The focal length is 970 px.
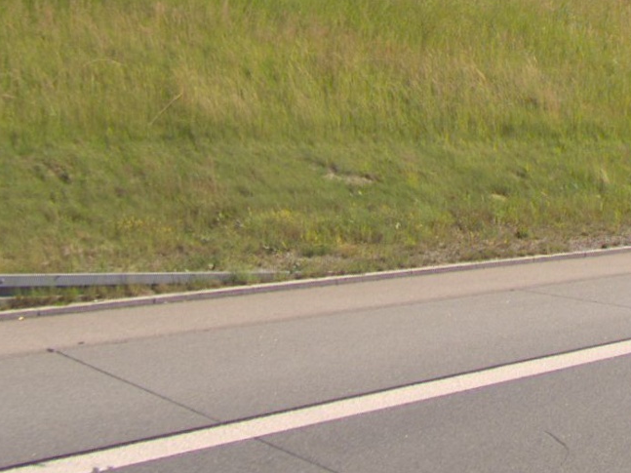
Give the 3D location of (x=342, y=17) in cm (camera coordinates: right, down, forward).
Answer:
(57, -436, 1974)

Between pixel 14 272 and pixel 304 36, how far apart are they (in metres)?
10.6

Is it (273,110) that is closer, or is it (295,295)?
(295,295)

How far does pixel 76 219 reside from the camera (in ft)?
36.5

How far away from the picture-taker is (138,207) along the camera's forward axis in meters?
11.7

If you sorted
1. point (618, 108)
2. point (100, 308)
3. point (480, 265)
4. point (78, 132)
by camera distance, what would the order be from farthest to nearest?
point (618, 108)
point (78, 132)
point (480, 265)
point (100, 308)

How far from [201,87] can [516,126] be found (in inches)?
255

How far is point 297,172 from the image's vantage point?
45.6 ft

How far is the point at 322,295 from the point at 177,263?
64.6 inches

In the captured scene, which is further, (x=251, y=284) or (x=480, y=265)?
(x=480, y=265)

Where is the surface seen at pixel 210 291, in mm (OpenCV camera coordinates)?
(-1030, 510, 9817)

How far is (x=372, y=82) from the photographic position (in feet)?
57.9

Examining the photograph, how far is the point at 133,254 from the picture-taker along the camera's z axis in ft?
34.8

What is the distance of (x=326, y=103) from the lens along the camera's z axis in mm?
16250

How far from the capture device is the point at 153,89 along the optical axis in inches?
572

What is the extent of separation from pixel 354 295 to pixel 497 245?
350cm

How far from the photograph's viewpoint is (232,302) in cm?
943

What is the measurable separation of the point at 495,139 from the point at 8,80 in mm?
8483

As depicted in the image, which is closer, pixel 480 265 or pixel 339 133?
pixel 480 265

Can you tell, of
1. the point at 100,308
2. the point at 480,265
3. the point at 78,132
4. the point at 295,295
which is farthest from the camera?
the point at 78,132

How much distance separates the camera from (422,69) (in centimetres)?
1922

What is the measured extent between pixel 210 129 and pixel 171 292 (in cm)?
482

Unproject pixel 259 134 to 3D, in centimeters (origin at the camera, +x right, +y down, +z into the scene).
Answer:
(-82, -150, 1463)
